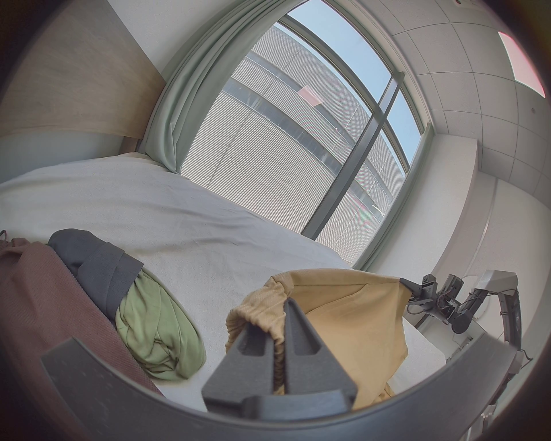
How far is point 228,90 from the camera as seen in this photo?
2.665 feet

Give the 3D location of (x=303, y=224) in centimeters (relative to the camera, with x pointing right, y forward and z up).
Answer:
(28.7, 152.9, -3.6)

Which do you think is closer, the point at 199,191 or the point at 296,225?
the point at 199,191

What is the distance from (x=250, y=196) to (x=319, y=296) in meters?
1.150

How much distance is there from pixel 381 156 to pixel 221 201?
182.0 cm

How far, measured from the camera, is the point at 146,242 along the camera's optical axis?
247 millimetres

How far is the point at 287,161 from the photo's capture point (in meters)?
1.202

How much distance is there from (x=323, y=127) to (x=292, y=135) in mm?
351

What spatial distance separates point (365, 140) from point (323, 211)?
0.907m

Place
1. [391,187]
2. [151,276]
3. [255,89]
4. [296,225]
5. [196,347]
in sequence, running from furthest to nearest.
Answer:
1. [391,187]
2. [296,225]
3. [255,89]
4. [151,276]
5. [196,347]

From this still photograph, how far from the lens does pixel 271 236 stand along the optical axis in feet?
2.676

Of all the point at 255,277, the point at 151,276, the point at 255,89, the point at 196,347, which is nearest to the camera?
the point at 196,347

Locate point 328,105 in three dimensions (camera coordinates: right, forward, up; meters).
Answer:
(0.495, 1.120, 1.074)

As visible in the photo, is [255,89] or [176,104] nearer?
[176,104]

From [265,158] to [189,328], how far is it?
45.70 inches

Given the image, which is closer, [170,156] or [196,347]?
[196,347]

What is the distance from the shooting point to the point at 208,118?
0.850 metres

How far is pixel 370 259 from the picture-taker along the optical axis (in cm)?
177.2

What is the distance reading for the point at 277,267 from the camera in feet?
1.701

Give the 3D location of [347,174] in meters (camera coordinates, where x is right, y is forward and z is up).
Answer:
(0.727, 1.369, 0.474)

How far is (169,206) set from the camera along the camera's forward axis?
43.1 cm

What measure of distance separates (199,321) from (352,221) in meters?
1.755

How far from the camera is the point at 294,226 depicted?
1.489m
